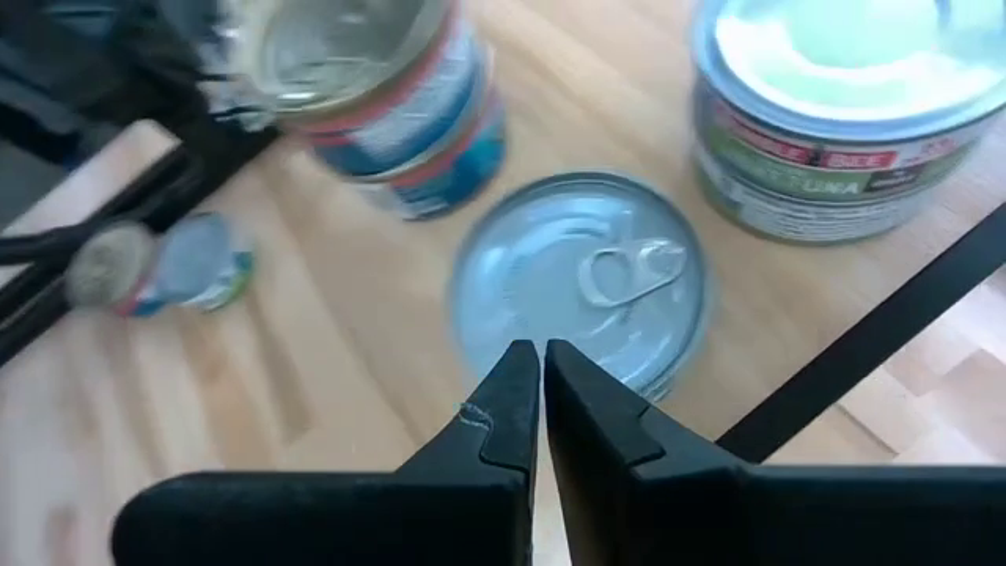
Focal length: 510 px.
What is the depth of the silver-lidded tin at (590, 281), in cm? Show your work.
Physical size ≈ 8.6 cm
Edge pixels: (455, 264), (704, 297)
Apparent size = √((704 - 455)² + (297 - 264)²) = 251 px
Depth = focal length · physical size / apparent size = 510 · 8.6 / 251 = 17.5 cm
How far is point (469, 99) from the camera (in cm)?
19.0
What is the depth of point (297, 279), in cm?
43.8
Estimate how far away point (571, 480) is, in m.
0.083
